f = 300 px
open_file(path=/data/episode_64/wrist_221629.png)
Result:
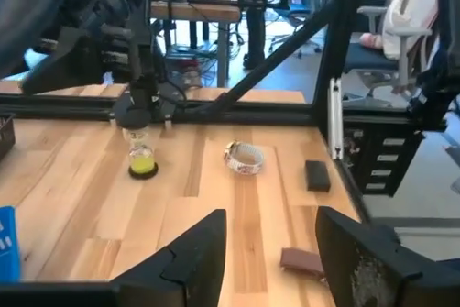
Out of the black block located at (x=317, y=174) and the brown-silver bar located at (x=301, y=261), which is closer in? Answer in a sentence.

Looking at the black block located at (x=317, y=174) and the brown-silver bar located at (x=301, y=261), what sits nearer the lens is the brown-silver bar.

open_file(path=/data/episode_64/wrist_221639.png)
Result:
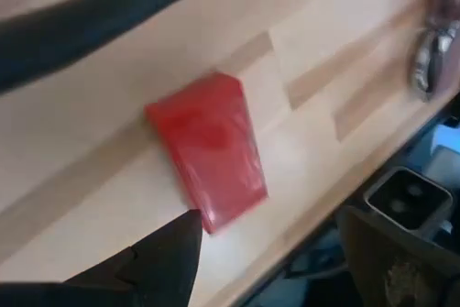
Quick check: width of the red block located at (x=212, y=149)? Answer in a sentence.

The breadth of the red block located at (x=212, y=149) is about 34 mm.

